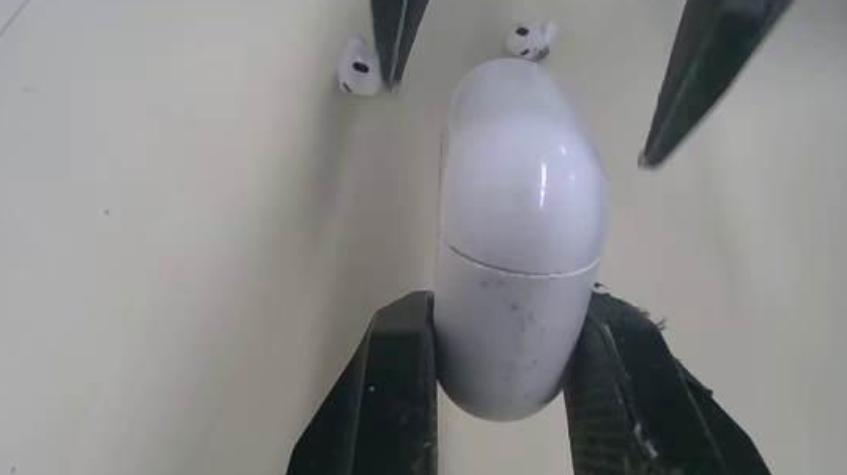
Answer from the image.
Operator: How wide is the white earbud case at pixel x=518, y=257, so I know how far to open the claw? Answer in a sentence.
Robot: Width-wise, the white earbud case at pixel x=518, y=257 comes in at 0.8in.
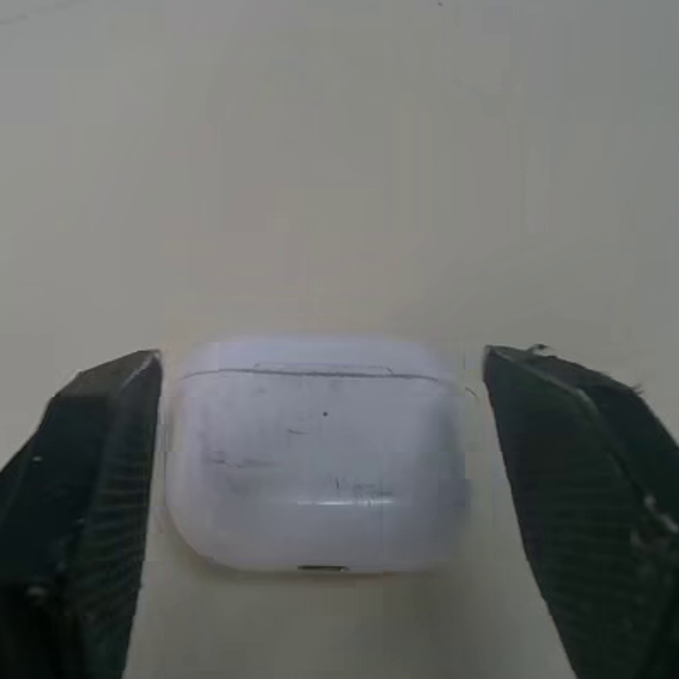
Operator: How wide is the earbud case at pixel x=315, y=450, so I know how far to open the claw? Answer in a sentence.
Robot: Width-wise, the earbud case at pixel x=315, y=450 comes in at 1.8in.
